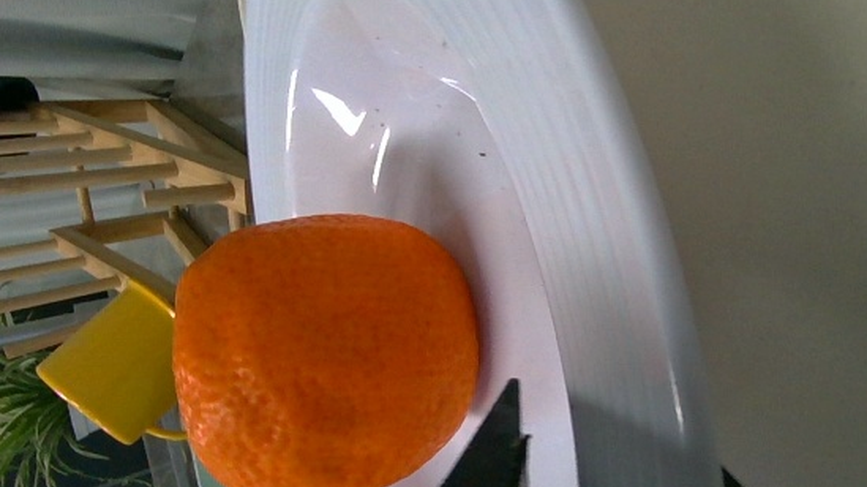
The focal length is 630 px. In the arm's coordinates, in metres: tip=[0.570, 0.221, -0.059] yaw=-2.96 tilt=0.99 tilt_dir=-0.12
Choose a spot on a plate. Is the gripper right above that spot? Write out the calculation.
Plate: pixel (433, 90)
Spot straight below the gripper: (555, 393)
Error right in the picture ≈ -0.071 m
Error up in the picture ≈ 0.045 m
Picture right, in the arm's axes = (cos(yaw), sin(yaw)) = (cos(-2.96), sin(-2.96)) = (-0.984, -0.181)
Picture up, in the arm's axes = (-sin(yaw), cos(yaw)) = (0.181, -0.984)
Move = error right * picture right + error up * picture up = -0.071 * (-0.984, -0.181) + 0.045 * (0.181, -0.984) = (0.078, -0.031) m
Target = tip + move = (0.570, 0.221) + (0.078, -0.031) = (0.648, 0.190) m
Distance to move = sqrt(0.078^2 + (-0.031)^2) = 0.084 m
Lined up (within 0.02 m)? 0.084 >= 0.02, so no
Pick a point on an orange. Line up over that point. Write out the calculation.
Orange: pixel (324, 347)
Spot straight below the gripper: (555, 393)
Error right in the picture ≈ -0.047 m
Error up in the picture ≈ -0.005 m (as if seen from straight overhead; perspective puts the point's pixel above the landing spot)
Picture right, in the arm's axes = (cos(yaw), sin(yaw)) = (cos(-2.96), sin(-2.96)) = (-0.984, -0.181)
Picture up, in the arm's axes = (-sin(yaw), cos(yaw)) = (0.181, -0.984)
Move = error right * picture right + error up * picture up = -0.047 * (-0.984, -0.181) + (-0.005) * (0.181, -0.984) = (0.045, 0.013) m
Target = tip + move = (0.570, 0.221) + (0.045, 0.013) = (0.615, 0.234) m
Distance to move = sqrt(0.045^2 + 0.013^2) = 0.047 m
Lined up to begin with (within 0.02 m)? 0.047 >= 0.02, so no
